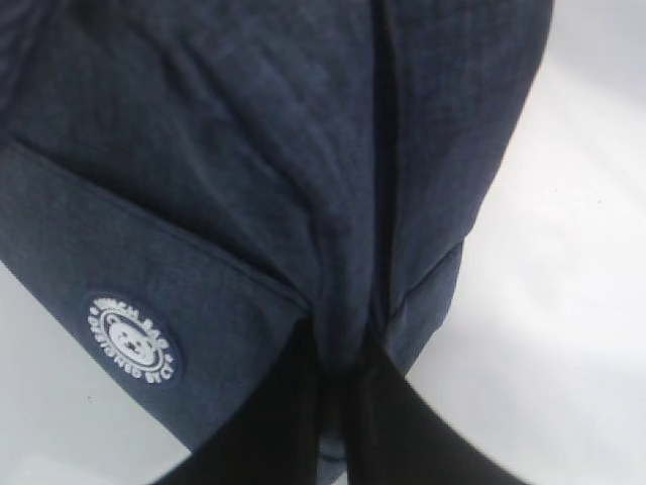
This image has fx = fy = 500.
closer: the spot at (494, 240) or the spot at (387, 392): the spot at (387, 392)
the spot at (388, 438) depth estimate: 0.072m
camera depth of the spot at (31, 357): 0.232m
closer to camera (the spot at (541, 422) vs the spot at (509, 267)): the spot at (541, 422)
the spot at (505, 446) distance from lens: 0.231m
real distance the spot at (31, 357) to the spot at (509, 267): 0.251m
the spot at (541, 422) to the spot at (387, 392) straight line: 0.192m
